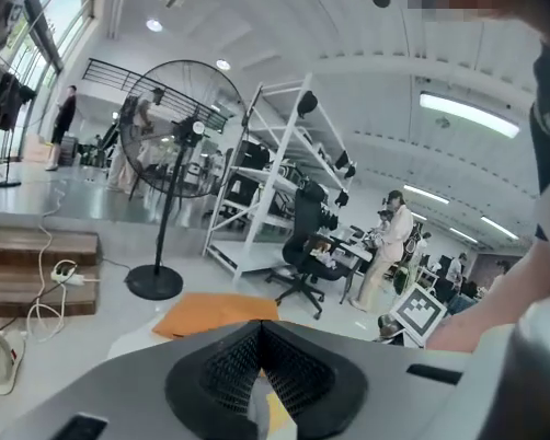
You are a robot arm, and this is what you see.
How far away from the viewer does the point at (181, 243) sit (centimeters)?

145.4 centimeters from the camera.

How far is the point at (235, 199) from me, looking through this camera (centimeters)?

Its depth is about 210.3 centimeters.

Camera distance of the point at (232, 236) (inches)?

Its depth is about 77.3 inches.

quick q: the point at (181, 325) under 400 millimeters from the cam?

no

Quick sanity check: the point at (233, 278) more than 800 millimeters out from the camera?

yes

